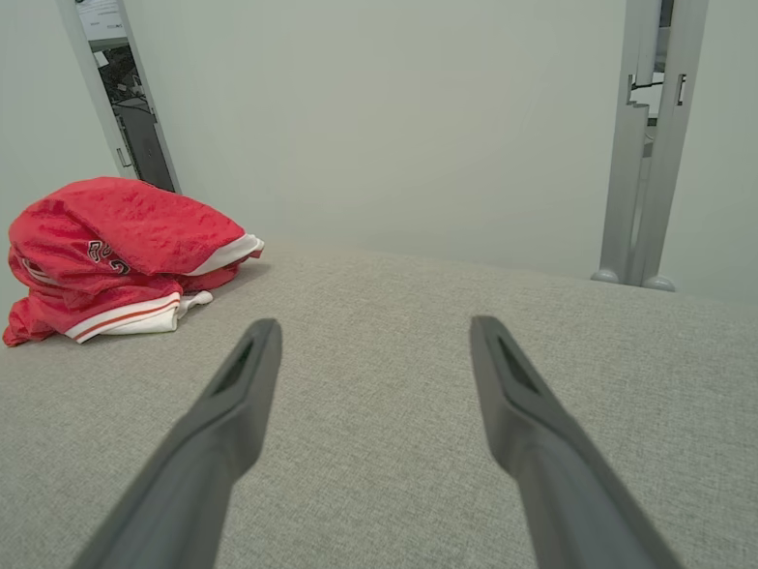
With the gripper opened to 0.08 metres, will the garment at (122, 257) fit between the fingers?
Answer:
No
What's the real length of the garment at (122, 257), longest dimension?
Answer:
Somewhere around 0.241 metres.
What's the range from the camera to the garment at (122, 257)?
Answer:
The garment at (122, 257) sits about 0.419 metres away.
